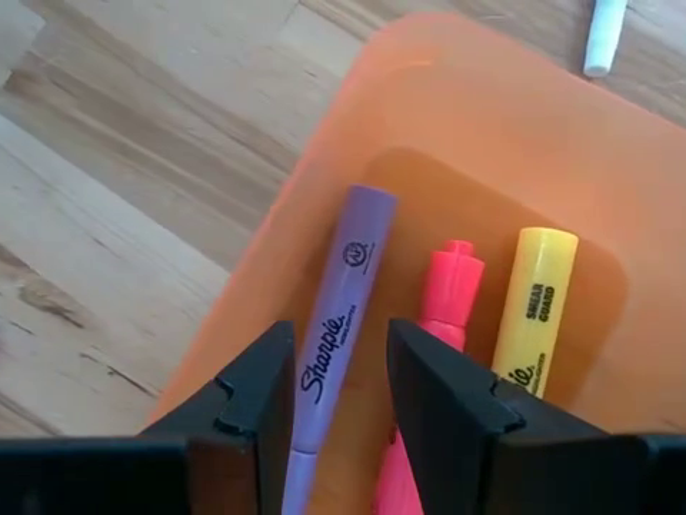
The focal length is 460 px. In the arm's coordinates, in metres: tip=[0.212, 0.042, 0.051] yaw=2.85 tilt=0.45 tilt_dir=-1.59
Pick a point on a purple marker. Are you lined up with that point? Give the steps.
Purple marker: at (335, 322)
Where the gripper would land: (352, 322)
Error right in the picture ≈ -0.006 m
Error up in the picture ≈ -0.001 m
Picture right, in the arm's axes = (cos(yaw), sin(yaw)) = (cos(2.85), sin(2.85)) = (-0.958, 0.287)
Picture up, in the arm's axes = (-sin(yaw), cos(yaw)) = (-0.287, -0.958)
Move = error right · picture right + error up · picture up = -0.006 · (-0.958, 0.287) + (-0.001) · (-0.287, -0.958) = (0.006, -0.001) m
Goal = tip + move = (0.212, 0.042) + (0.006, -0.001) = (0.218, 0.041) m
Length of the move = √(0.006² + (-0.001)²) = 0.006 m
Lined up (within 0.02 m)? 0.006 < 0.02, so yes
